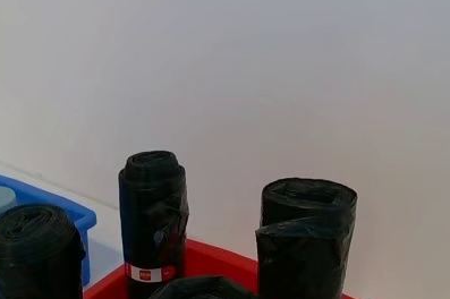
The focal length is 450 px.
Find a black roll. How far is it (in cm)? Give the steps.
Position in the image: (304, 235)
Edges: (259, 268), (343, 280)
Size in the image = √((343 - 259)² + (280 - 268)²) = 85 px
Actual size ≈ 4.3 cm
Distance = focal length · actual size / size in the image = 450 · 4.3 / 85 = 22.8 cm
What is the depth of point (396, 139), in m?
0.33
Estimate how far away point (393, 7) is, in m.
0.30
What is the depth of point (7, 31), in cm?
54.6
